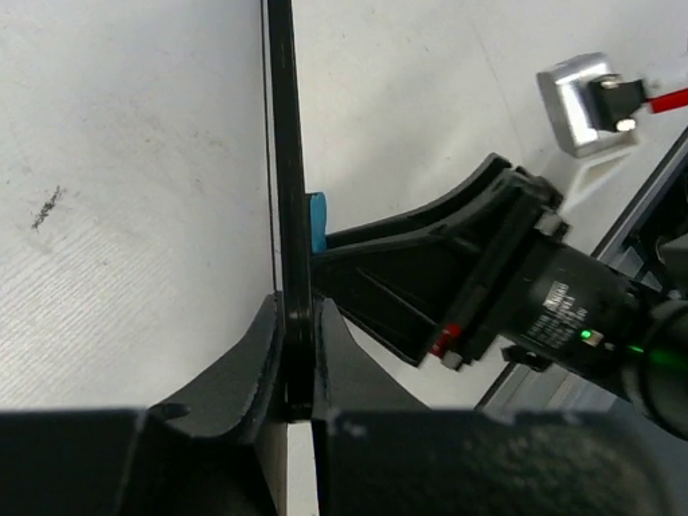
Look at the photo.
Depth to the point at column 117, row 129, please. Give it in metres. The point at column 117, row 129 sits about 0.316 m away.
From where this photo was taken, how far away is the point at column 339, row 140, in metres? The depth is 0.374 m.
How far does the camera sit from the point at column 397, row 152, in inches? Depth: 15.4 in.
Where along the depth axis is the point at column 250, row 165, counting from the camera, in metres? Somewhere near 0.345 m.
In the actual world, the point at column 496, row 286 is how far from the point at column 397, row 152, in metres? Straight line: 0.180 m.
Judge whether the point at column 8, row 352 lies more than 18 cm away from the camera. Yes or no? Yes
